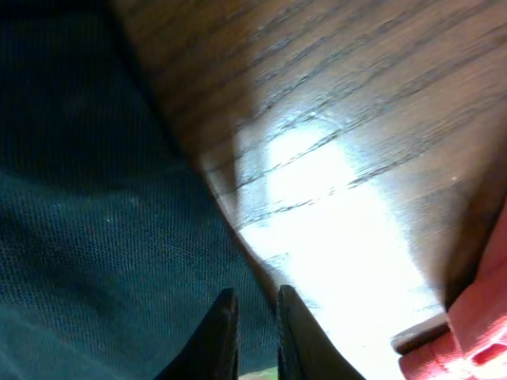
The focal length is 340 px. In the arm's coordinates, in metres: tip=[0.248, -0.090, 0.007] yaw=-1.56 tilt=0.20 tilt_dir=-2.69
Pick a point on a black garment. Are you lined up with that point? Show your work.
Black garment: pixel (81, 257)
Going straight down, the gripper lands at: (249, 256)
Gap right in the picture ~ -0.050 m
Gap up in the picture ~ 0.010 m
Picture right, in the arm's axes = (cos(yaw), sin(yaw)) = (cos(-1.56), sin(-1.56)) = (0.011, -1.000)
Picture up, in the arm's axes = (-sin(yaw), cos(yaw)) = (1.000, 0.011)
Move = gap right * picture right + gap up * picture up = -0.050 * (0.011, -1.000) + 0.010 * (1.000, 0.011) = (0.009, 0.050) m
New position = tip + move = (0.248, -0.090) + (0.009, 0.050) = (0.257, -0.040) m
Length of the move = sqrt(0.009**2 + 0.050**2) = 0.051 m
Lined up (within 0.02 m)? 0.051 >= 0.02, so no
